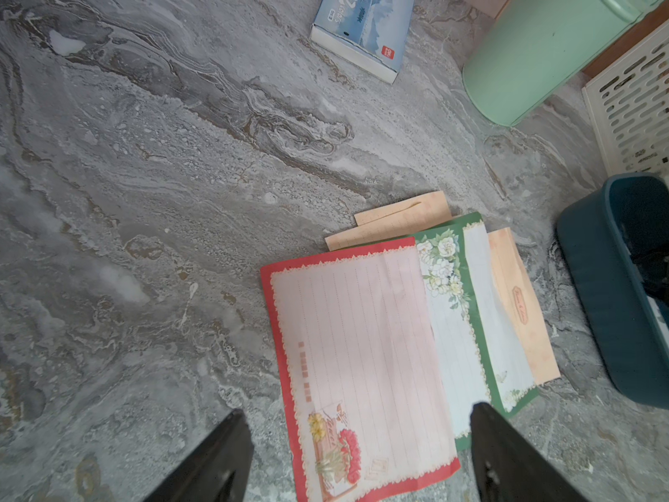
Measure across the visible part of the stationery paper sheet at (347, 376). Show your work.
True size ≈ 12.1 cm
Endpoints: (282, 389), (437, 360)
Size in the image = √((437 − 282)² + (389 − 360)²) = 158 px
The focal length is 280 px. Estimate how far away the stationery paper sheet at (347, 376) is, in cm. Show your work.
Distance = focal length × true size / size in the image = 280 × 12.1 / 158 = 21.4 cm
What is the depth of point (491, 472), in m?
0.079
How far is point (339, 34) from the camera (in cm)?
28.6
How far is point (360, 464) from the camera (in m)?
0.204
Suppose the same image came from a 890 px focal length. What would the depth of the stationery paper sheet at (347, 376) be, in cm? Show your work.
Distance = focal length × true size / size in the image = 890 × 12.1 / 158 = 68.2 cm
